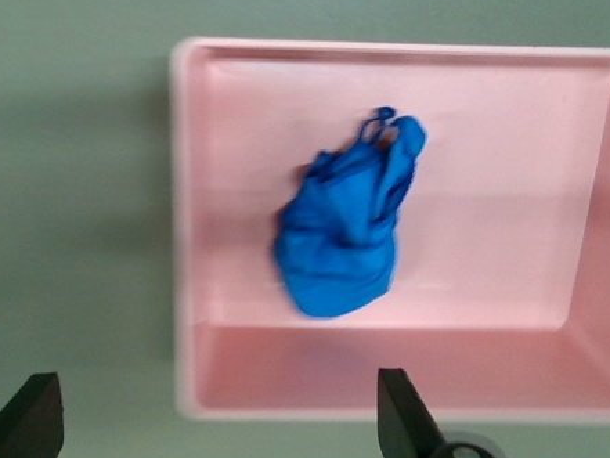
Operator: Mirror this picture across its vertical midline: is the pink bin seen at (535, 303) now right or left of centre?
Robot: left
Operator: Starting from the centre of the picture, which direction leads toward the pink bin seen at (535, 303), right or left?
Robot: right
